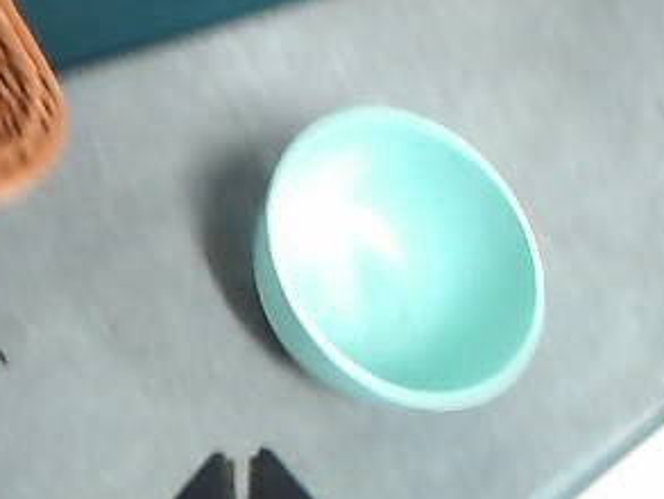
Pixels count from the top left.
Operator: What is the distance between the camera and the bowl near x=402, y=259 in centimetres?
Robot: 46.3
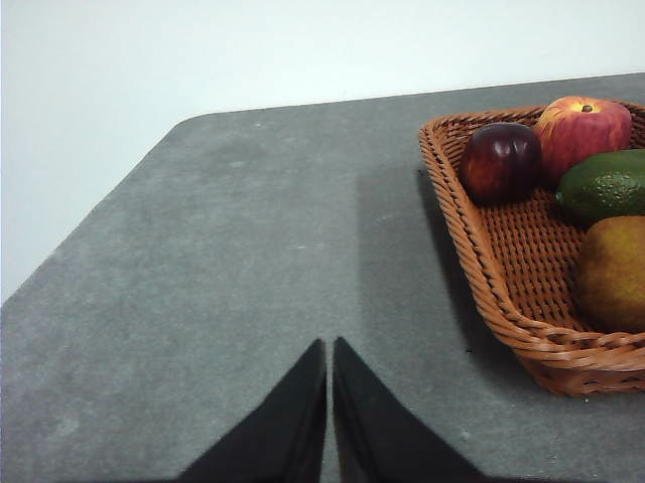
Operator: What is the distance between the camera and the red apple near x=585, y=125 in centimetres?
Robot: 33.9
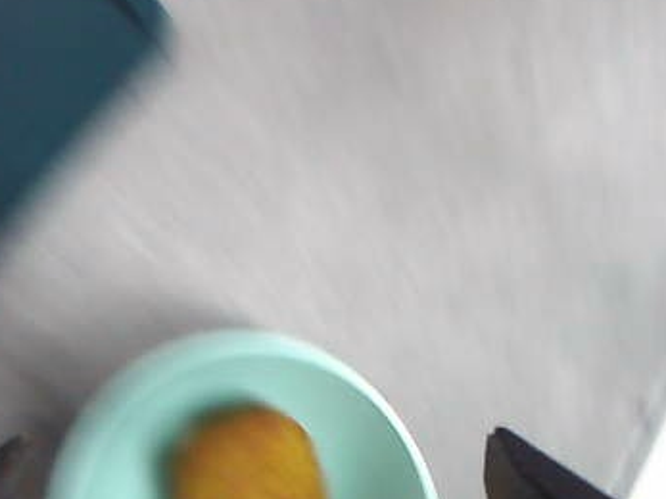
Operator: What is the distance between the camera and the surface at x=150, y=269 in centimetres?
Robot: 34.4
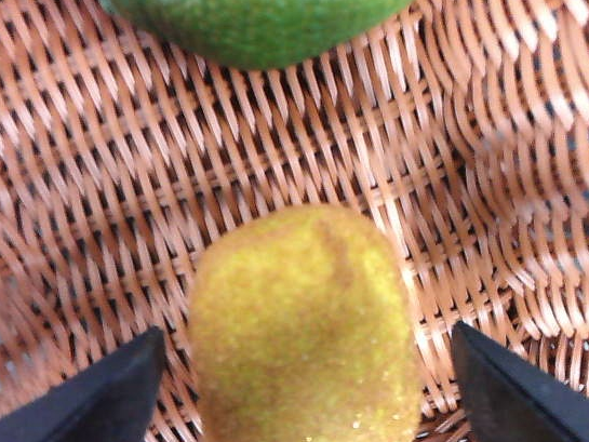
Operator: What is the distance between the camera and the surface at x=338, y=388 in centimetres?
Robot: 10.1
